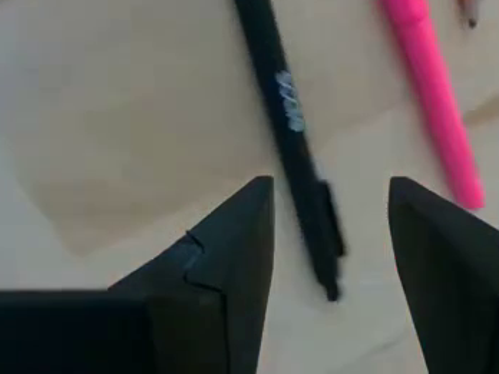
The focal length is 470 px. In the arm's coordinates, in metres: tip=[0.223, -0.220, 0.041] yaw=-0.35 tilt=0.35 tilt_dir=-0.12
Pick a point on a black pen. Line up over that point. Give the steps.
Black pen: at (270, 88)
Where the gripper would land: (285, 149)
Error right in the picture ≈ -0.005 m
Error up in the picture ≈ 0.019 m
Picture right, in the arm's axes = (cos(yaw), sin(yaw)) = (cos(-0.35), sin(-0.35)) = (0.939, -0.343)
Picture up, in the arm's axes = (-sin(yaw), cos(yaw)) = (0.343, 0.939)
Move = error right × picture right + error up × picture up = -0.005 × (0.939, -0.343) + 0.019 × (0.343, 0.939) = (0.002, 0.020) m
New position = tip + move = (0.223, -0.220) + (0.002, 0.020) = (0.225, -0.200) m
Length of the move = √(0.002² + 0.020²) = 0.02010 m
Lined up to begin with (within 0.02 m)? 0.02010 ≥ 0.02, so no
